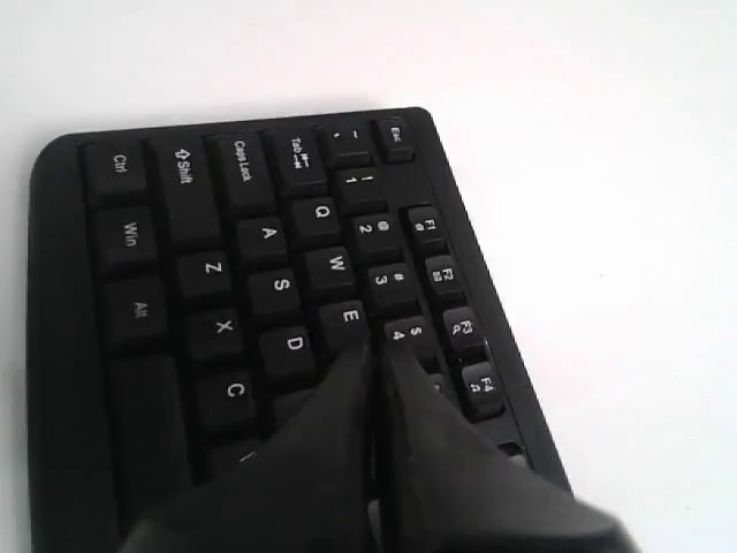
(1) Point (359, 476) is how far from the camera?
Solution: Its depth is about 2.7 in.
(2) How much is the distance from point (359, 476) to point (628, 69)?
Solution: The distance is about 11.8 in.
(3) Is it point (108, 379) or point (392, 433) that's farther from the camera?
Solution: Point (108, 379), I'd say.
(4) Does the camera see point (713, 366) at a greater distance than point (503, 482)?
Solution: yes
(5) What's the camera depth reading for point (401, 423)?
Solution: Estimated at 3.3 in.
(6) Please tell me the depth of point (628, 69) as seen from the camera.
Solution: About 12.0 in.
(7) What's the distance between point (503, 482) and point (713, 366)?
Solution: I'd say 8.5 in.
